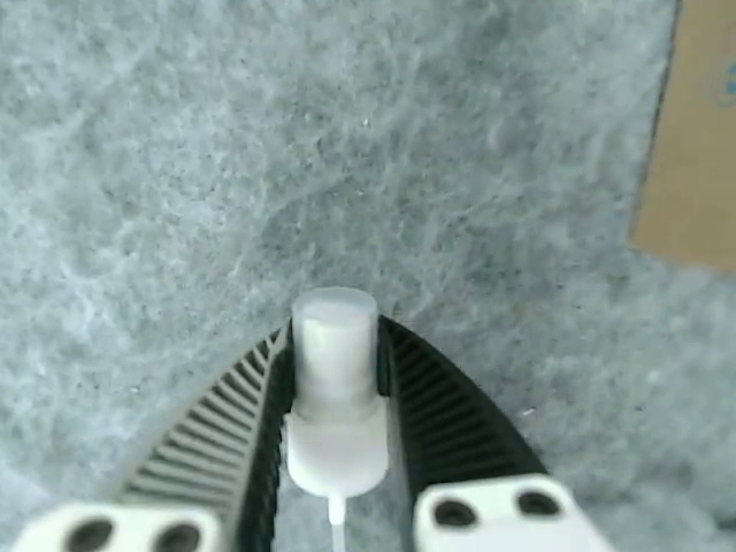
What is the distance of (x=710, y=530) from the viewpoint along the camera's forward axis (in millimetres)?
147

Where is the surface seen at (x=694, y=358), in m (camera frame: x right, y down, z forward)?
(0.090, 0.022, 0.143)

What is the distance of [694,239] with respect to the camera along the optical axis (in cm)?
10.9

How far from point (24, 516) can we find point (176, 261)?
80 millimetres

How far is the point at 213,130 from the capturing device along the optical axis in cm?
13.2

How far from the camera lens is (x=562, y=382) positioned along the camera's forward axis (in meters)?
0.141

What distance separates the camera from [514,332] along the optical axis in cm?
13.9

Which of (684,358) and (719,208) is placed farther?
(684,358)

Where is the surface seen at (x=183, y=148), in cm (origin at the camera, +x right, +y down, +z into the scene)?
(-4.6, -3.3, 13.1)

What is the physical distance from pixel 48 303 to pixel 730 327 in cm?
18.1

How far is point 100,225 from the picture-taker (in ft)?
0.432

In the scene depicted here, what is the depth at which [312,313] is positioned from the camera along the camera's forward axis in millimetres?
119

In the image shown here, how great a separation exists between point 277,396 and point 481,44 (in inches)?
3.98

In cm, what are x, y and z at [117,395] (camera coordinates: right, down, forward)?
(-6.5, 3.0, 13.5)

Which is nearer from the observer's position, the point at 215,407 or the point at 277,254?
the point at 215,407

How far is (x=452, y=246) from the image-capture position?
137mm

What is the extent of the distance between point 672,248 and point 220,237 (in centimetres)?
10.7

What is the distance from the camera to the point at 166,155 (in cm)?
13.1

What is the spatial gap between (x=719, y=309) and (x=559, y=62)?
0.080 meters

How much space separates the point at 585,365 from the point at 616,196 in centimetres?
4.6

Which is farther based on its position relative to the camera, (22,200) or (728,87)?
(22,200)
